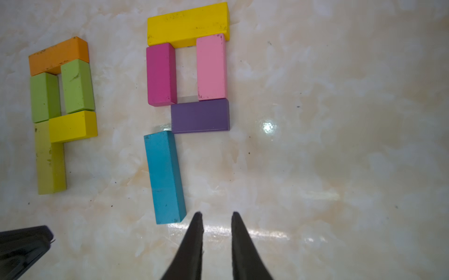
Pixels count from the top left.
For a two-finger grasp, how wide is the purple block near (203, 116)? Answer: It measures about 2.9 cm.
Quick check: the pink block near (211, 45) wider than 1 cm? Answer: yes
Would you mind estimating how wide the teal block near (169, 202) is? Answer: Best guess: 3.3 cm.
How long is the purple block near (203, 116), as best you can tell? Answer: 6.2 cm or so.
